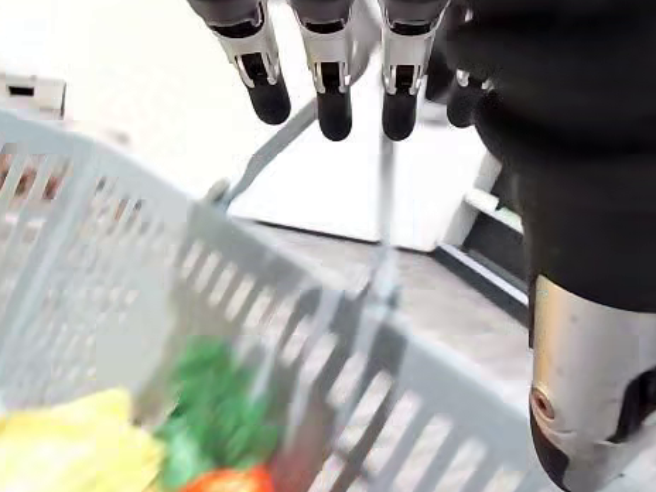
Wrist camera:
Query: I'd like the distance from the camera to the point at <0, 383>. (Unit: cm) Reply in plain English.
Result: The point at <0, 383> sits about 31.7 cm away.
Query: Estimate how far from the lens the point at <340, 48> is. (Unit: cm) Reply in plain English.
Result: It's 17.4 cm away.
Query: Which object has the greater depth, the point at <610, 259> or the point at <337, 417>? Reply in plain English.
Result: The point at <337, 417> is further.
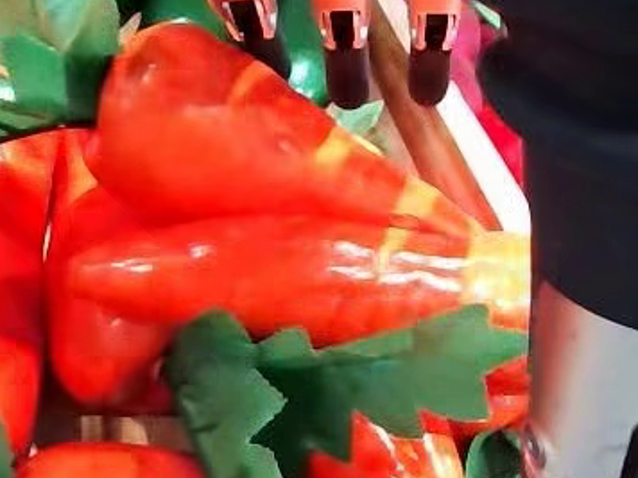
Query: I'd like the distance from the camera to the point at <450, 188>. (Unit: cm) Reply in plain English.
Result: The point at <450, 188> sits about 21.4 cm away.
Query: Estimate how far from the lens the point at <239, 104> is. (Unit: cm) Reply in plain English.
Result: It's 12.1 cm away.
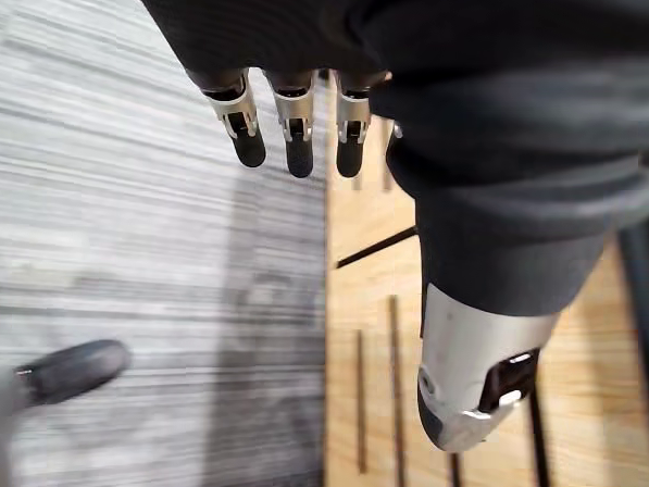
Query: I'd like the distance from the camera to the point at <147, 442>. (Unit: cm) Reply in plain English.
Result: The point at <147, 442> sits about 50.5 cm away.
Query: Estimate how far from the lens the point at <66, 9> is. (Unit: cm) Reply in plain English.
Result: It's 66.3 cm away.
